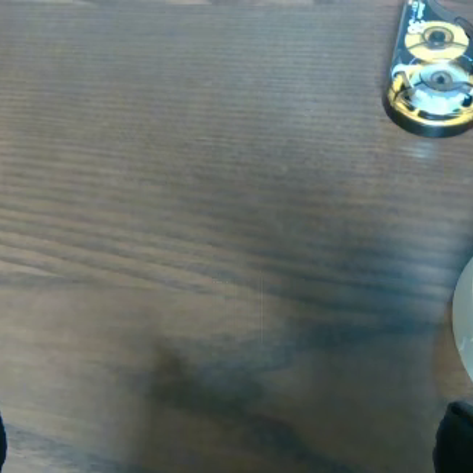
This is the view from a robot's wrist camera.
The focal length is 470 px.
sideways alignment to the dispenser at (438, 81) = Right 0.102 m.
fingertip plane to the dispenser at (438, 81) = 0.157 m.
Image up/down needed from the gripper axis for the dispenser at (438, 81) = Up.
